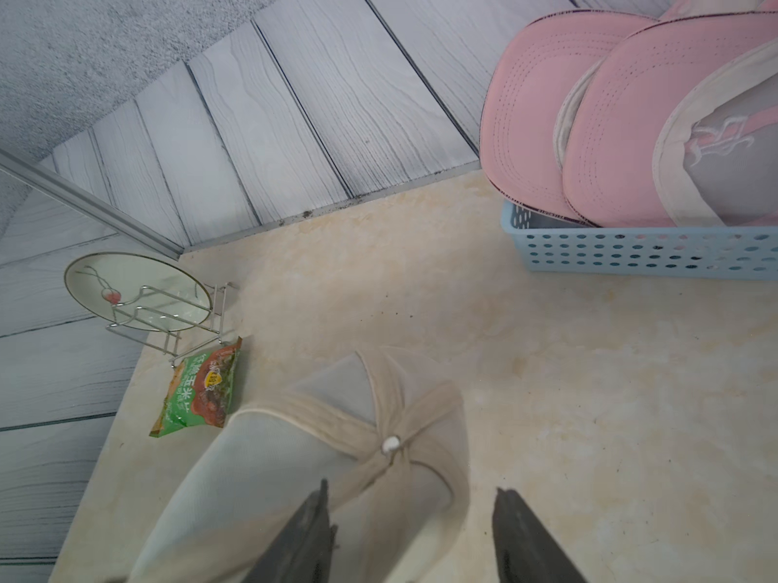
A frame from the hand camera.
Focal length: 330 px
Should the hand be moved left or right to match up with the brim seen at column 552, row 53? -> right
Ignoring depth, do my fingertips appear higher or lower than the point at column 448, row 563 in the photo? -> higher
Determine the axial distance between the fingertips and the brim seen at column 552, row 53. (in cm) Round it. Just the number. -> 31
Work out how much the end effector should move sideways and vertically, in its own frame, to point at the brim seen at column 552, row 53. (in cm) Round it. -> right: 12, up: 15
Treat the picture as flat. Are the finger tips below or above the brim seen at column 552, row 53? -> below
